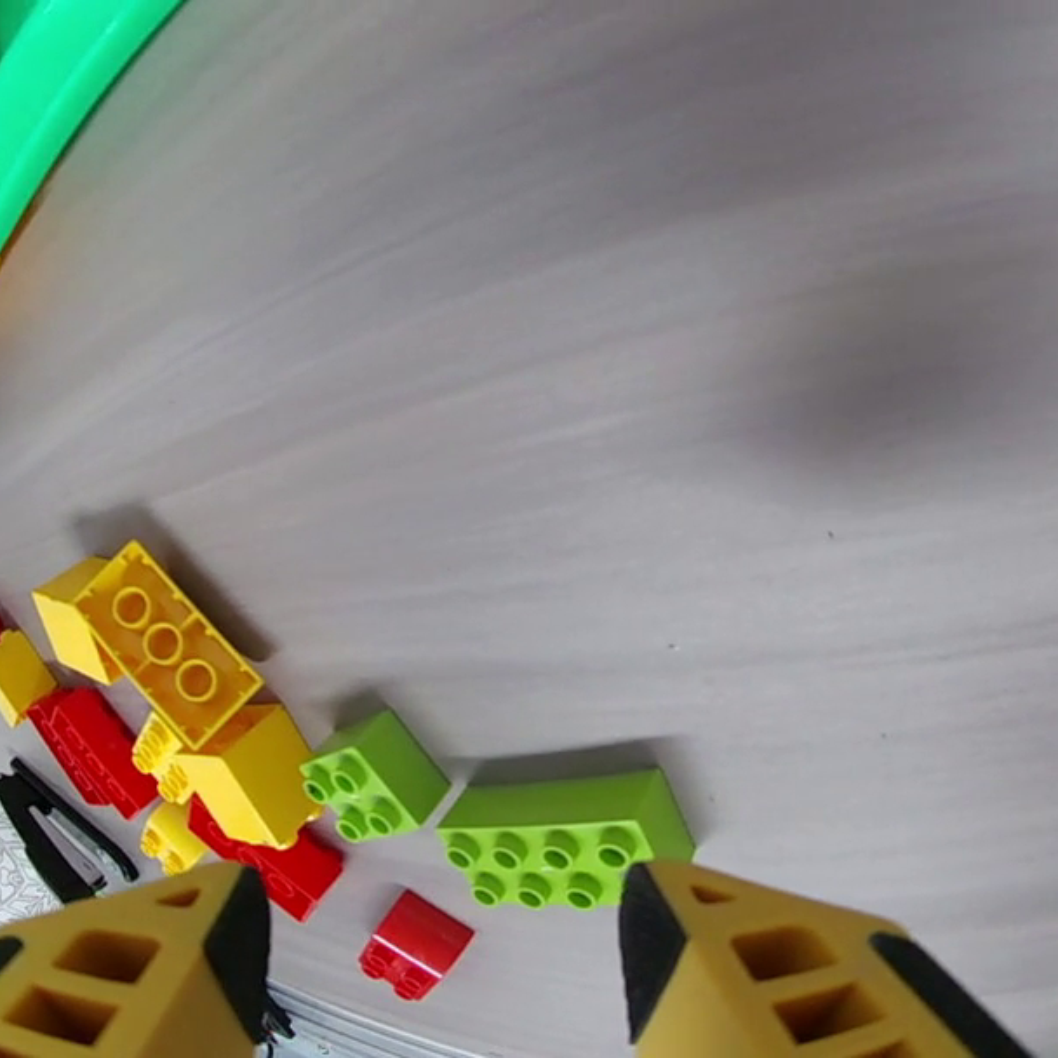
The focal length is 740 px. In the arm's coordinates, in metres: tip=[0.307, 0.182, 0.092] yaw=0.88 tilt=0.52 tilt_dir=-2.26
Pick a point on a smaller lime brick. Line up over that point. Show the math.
Smaller lime brick: at (374, 778)
Going straight down, the gripper lands at: (657, 616)
Error right in the image ~ -0.065 m
Error up in the image ~ -0.063 m
Image right, in the arm's axes = (cos(yaw), sin(yaw)) = (cos(0.88), sin(0.88)) = (0.637, 0.771)
Image up, in the arm's axes = (-sin(yaw), cos(yaw)) = (-0.771, 0.637)
Move = error right * image right + error up * image up = -0.065 * (0.637, 0.771) + (-0.063) * (-0.771, 0.637) = (0.007, -0.090) m
Goal = tip + move = (0.307, 0.182) + (0.007, -0.090) = (0.314, 0.092) m
Distance to move = sqrt(0.007**2 + (-0.090)**2) = 0.090 m
Lined up already (within 0.02 m)? 0.090 >= 0.02, so no
